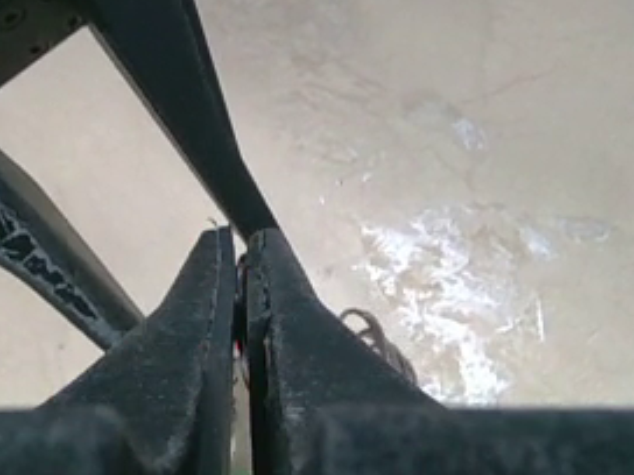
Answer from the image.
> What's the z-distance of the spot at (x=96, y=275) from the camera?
0.152 meters
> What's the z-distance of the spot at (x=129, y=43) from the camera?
0.139 meters
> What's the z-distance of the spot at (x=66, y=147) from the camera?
0.522 meters
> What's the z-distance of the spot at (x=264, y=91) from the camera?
0.518 meters
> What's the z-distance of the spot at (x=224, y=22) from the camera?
0.552 meters
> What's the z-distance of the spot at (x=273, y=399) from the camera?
0.084 meters
